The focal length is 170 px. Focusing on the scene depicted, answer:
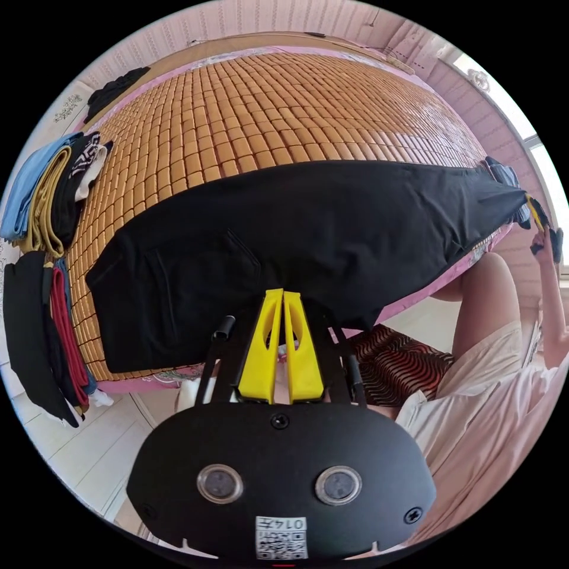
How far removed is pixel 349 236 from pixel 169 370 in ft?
1.011

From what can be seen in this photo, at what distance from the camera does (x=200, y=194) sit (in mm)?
173

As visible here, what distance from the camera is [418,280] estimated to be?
0.708ft

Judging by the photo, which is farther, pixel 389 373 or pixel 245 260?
pixel 389 373

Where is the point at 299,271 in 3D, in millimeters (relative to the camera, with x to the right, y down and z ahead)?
(16, -23, 198)

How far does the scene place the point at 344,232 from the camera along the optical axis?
0.636 feet

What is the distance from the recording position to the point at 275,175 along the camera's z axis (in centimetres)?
18.3

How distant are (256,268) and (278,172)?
128 mm

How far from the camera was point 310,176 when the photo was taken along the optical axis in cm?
18.6

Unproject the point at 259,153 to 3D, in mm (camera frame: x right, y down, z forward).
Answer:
(-38, -195, 188)

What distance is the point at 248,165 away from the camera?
18.8 centimetres

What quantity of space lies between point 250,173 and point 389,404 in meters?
0.497

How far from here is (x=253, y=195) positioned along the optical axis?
180mm

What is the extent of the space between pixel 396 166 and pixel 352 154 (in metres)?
0.081

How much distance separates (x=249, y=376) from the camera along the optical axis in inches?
2.59

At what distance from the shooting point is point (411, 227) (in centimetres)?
20.2

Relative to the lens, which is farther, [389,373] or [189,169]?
[389,373]

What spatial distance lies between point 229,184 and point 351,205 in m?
0.158

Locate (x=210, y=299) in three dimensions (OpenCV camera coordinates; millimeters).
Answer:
(-90, 10, 186)

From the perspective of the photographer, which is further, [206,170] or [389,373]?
[389,373]

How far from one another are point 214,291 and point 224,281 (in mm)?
17
